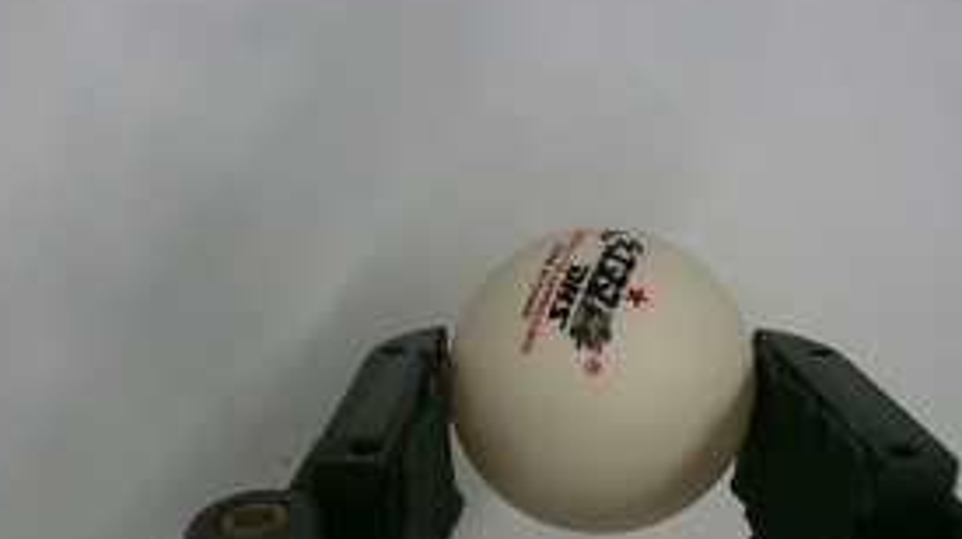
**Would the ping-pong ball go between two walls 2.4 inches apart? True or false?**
True

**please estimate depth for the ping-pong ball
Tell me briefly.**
The distance from the camera to the ping-pong ball is 3.3 inches.

